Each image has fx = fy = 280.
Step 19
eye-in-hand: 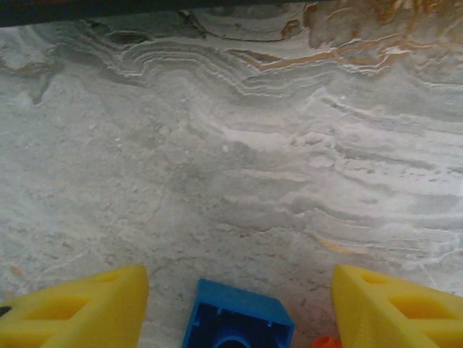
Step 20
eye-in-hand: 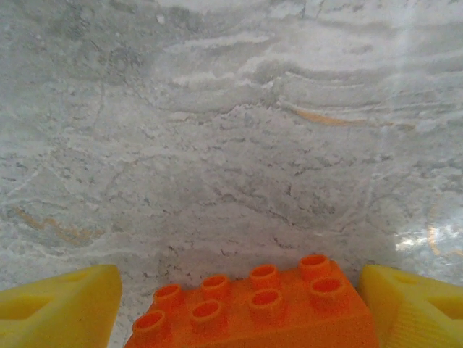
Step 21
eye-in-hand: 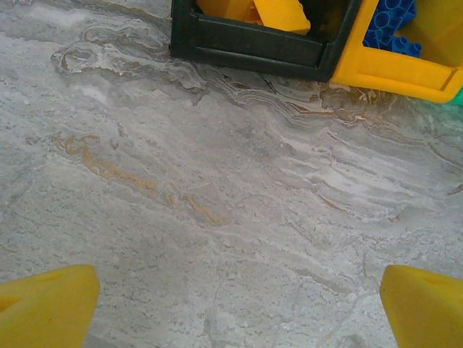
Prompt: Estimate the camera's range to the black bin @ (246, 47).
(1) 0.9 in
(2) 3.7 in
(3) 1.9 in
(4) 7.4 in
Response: (4)

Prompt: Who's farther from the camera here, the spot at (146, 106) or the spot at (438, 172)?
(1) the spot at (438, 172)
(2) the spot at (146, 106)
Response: (1)

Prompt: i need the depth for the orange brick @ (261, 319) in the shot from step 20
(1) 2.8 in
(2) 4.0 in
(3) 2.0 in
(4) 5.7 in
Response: (1)

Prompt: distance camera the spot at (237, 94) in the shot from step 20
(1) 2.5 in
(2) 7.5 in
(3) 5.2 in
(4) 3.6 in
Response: (4)

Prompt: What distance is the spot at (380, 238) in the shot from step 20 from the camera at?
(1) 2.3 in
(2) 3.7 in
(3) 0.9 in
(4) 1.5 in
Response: (2)

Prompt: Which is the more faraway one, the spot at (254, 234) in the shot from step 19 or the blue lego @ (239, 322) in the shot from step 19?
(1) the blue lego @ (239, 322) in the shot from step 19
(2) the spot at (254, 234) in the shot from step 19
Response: (2)

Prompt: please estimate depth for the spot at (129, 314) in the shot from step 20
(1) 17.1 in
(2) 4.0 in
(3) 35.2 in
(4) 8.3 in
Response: (2)

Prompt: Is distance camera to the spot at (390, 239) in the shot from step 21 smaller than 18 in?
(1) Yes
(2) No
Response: (1)

